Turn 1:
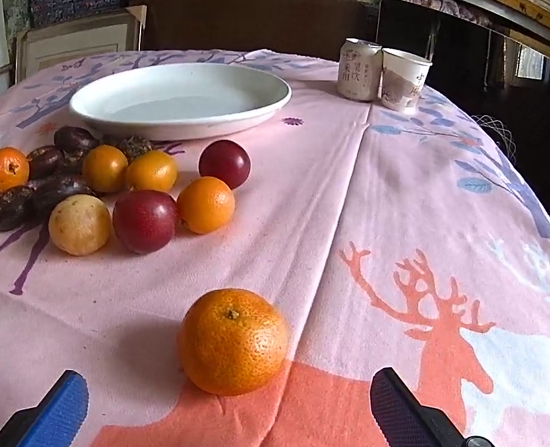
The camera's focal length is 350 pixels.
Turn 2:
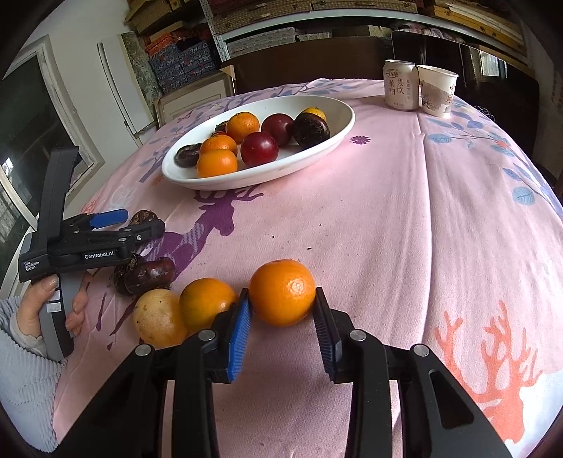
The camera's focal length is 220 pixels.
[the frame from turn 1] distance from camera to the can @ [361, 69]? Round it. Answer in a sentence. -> The distance between the lens and the can @ [361, 69] is 47 cm.
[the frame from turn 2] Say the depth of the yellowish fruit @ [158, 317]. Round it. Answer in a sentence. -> Along the camera's viewing axis, the yellowish fruit @ [158, 317] is 11 cm out.
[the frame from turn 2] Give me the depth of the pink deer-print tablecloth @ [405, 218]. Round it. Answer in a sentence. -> The pink deer-print tablecloth @ [405, 218] has a depth from the camera of 15 cm.
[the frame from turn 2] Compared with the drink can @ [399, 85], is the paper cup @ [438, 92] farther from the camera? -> No.
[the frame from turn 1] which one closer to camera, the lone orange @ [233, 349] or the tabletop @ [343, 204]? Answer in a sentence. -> Looking at the lone orange @ [233, 349] and the tabletop @ [343, 204], what sits nearer the lens is the lone orange.
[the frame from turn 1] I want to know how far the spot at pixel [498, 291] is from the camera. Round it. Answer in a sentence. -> Looking through the camera, the spot at pixel [498, 291] is about 21 cm away.
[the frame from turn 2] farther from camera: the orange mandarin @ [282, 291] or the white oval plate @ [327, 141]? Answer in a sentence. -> Of the orange mandarin @ [282, 291] and the white oval plate @ [327, 141], the more remote from the camera is the white oval plate.
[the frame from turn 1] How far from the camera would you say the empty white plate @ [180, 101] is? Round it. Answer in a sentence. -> The camera is separated from the empty white plate @ [180, 101] by 42 cm.
